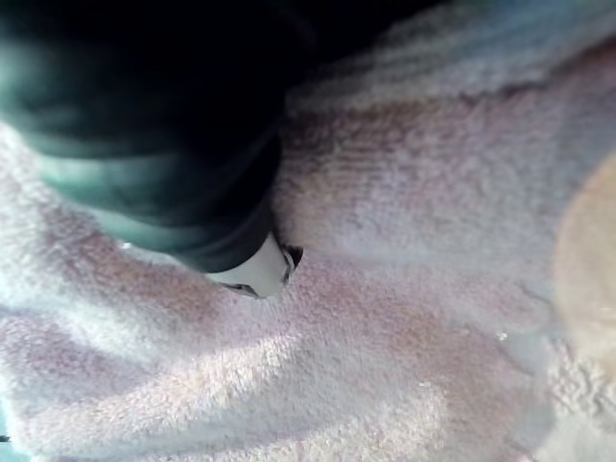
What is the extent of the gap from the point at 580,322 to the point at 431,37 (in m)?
0.12

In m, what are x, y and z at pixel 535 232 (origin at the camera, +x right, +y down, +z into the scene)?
(0.077, -0.003, 0.096)

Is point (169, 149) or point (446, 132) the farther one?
point (446, 132)

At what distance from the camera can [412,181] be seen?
0.283ft

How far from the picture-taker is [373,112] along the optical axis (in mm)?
78

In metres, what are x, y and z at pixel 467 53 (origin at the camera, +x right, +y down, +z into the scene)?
(0.039, -0.044, 0.068)

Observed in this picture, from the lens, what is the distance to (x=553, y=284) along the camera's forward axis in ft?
0.36

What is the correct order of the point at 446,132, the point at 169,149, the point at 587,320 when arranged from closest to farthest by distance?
the point at 169,149
the point at 446,132
the point at 587,320

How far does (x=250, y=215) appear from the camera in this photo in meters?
0.08

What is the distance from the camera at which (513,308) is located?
119 mm

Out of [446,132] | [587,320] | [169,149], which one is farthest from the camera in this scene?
[587,320]

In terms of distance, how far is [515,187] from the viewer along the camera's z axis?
8.5 cm

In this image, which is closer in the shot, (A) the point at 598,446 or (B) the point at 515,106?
(B) the point at 515,106

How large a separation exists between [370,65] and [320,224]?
0.05 meters

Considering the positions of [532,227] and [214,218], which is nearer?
[214,218]

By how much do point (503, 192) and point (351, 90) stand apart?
0.177ft

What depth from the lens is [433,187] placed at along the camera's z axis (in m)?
0.09

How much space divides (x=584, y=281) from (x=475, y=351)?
51mm

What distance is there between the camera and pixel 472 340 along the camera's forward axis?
0.426 feet

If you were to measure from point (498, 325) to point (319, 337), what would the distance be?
0.08 metres

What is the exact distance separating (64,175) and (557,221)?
0.444 feet

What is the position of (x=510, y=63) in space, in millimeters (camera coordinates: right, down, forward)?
(50, -43, 69)

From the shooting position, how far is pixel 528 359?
132mm
